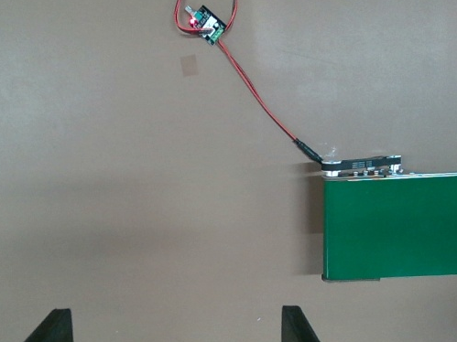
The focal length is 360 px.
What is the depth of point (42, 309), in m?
0.626
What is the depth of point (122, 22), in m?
0.535
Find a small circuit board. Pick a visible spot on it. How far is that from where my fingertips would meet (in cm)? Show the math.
Where the fingertips would meet: pixel (179, 315), depth ≈ 16.4 cm
Small circuit board: pixel (201, 17), depth ≈ 52.2 cm
Ahead = object depth - fingertip depth = 52.2 - 16.4 = 35.8 cm
Right of the fingertips ≈ 1.1 cm
Down from the fingertips ≈ -30.4 cm
Total distance = √(ahead² + right² + down²) = √(35.8² + 1.1² + (-30.4)²) = 47.0 cm
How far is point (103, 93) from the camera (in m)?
0.555
